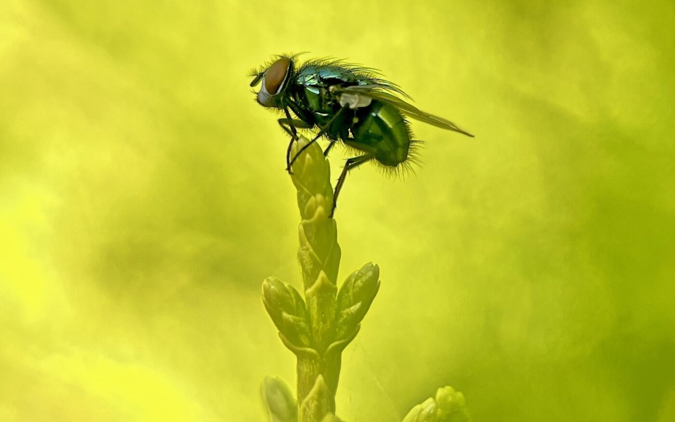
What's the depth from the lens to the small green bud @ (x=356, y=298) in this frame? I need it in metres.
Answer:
The depth is 0.05 m.
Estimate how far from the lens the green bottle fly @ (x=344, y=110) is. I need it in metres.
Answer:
I'd say 0.05 m.
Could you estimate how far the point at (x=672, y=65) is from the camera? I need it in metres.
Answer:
I'd estimate 0.07 m.
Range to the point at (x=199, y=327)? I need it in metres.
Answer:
It's about 0.06 m away.
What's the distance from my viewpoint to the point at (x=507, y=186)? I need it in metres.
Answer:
Close to 0.07 m.
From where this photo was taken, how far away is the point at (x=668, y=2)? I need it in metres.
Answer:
0.07 m, roughly.
